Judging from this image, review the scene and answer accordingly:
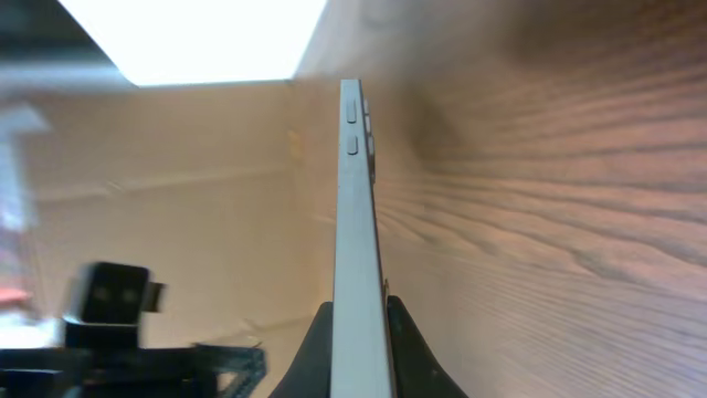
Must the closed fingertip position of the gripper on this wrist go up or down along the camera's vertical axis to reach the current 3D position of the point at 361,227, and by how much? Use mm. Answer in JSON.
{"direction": "up", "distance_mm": 27}

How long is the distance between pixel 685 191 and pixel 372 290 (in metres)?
0.14

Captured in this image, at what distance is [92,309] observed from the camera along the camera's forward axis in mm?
235

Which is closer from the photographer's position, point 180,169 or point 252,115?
point 180,169

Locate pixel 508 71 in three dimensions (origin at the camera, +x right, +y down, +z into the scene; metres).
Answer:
(0.097, -0.077, 0.217)

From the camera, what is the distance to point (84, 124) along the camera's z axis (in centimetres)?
73.4

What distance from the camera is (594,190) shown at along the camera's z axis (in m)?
0.18

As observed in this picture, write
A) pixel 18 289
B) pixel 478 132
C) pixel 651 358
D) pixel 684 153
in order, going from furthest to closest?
pixel 18 289 > pixel 478 132 > pixel 651 358 > pixel 684 153

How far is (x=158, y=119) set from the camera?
0.78 meters

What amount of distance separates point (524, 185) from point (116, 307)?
11.08 inches

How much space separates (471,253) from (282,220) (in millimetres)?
643

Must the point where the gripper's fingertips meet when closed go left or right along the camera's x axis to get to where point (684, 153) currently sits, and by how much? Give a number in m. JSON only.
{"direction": "right", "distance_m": 0.131}

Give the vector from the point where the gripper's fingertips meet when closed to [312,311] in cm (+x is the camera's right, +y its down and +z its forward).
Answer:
(-9.6, 25.4, 81.3)

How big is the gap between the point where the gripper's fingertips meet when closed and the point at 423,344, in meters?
0.03

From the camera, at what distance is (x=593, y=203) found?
0.18 metres

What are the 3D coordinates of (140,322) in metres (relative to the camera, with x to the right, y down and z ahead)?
(-0.150, 0.089, 0.254)

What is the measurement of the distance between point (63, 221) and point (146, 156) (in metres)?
0.21

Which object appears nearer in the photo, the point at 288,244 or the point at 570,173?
the point at 570,173

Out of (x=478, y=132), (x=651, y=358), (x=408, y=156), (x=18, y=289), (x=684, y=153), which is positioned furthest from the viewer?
(x=18, y=289)

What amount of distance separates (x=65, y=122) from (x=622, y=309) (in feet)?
3.04

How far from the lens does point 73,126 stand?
72.9 centimetres

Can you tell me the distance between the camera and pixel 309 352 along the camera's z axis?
0.07 m

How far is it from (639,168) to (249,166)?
2.542ft

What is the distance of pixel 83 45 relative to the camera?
737 mm

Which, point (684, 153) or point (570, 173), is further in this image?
point (570, 173)

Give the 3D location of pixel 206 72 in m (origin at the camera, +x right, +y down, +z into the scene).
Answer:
(-0.311, -0.269, 0.770)

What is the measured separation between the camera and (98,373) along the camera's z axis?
0.22 m
